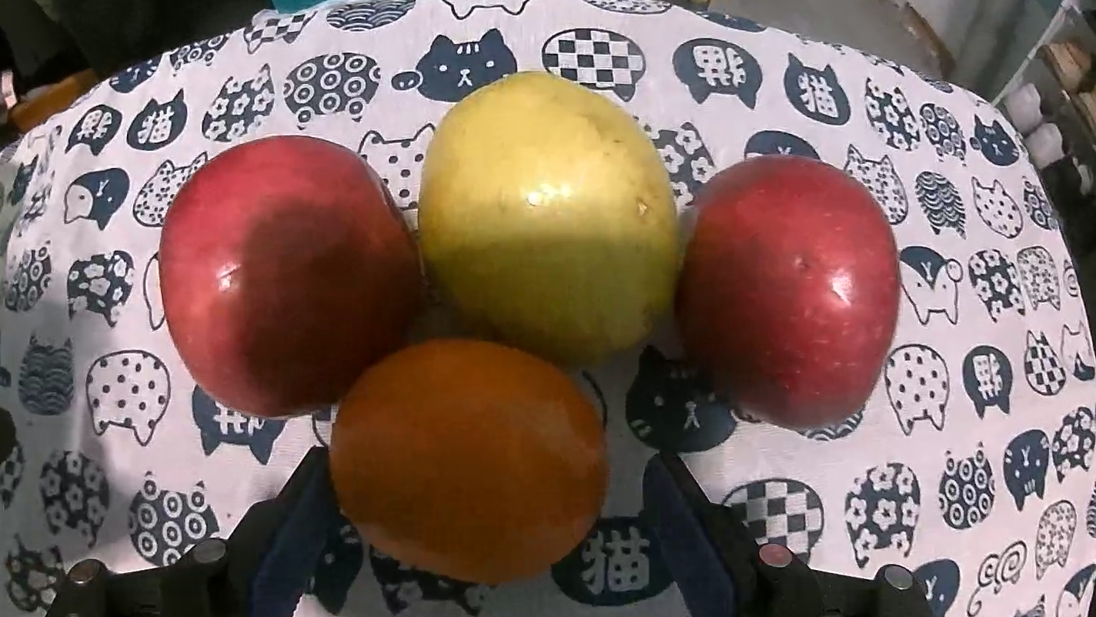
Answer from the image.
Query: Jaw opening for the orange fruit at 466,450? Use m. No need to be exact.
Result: 0.06 m or so.
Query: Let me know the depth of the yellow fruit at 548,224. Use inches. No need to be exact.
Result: About 4 in from the camera.
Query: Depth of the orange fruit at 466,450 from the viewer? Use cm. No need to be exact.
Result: The depth is 8 cm.
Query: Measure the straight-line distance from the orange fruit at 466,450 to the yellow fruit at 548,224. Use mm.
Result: approx 48 mm
